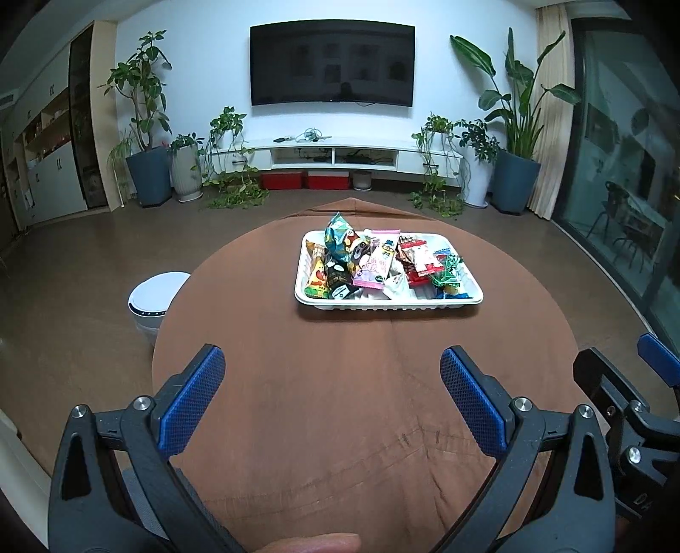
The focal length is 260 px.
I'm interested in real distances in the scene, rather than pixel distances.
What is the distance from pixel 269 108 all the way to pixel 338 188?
0.968 meters

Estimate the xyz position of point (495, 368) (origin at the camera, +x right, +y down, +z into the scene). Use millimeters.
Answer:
(190, 109, 253)

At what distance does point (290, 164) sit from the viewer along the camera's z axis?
6.657ft

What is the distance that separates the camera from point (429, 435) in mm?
199

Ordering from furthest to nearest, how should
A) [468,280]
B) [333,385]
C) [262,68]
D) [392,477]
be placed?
[262,68] → [468,280] → [333,385] → [392,477]

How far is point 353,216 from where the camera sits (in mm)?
581

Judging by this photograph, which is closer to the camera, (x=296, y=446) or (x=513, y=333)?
(x=296, y=446)

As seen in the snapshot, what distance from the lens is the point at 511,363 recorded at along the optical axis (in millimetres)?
255

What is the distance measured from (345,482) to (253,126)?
246.9 cm

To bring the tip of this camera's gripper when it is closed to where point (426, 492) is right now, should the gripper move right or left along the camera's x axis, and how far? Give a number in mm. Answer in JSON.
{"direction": "right", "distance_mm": 78}

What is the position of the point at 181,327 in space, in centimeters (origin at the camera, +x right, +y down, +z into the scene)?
(-20.2, 6.7, 29.9)

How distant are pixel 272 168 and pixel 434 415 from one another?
2187 mm

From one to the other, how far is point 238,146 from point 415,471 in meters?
2.393

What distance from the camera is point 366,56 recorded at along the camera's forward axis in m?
1.535

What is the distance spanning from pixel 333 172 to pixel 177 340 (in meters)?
2.038

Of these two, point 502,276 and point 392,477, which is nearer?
point 392,477

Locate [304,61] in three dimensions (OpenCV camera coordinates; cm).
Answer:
(-24.2, -175.9, 159.5)

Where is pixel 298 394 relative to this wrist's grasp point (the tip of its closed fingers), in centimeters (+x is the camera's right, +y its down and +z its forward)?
(-3.5, 8.4, 11.2)

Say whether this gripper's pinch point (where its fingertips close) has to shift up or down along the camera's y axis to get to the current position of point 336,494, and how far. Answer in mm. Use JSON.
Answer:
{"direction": "down", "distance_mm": 143}

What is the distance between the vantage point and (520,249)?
1.496m

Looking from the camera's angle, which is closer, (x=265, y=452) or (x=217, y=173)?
(x=265, y=452)

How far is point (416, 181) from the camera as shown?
6.834ft

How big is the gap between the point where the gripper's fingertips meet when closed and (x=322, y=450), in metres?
0.136

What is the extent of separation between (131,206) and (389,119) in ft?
8.800

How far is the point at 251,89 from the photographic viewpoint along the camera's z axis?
1741 mm

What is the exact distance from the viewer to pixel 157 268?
126.3 centimetres

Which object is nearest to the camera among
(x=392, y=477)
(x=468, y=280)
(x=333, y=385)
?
(x=392, y=477)
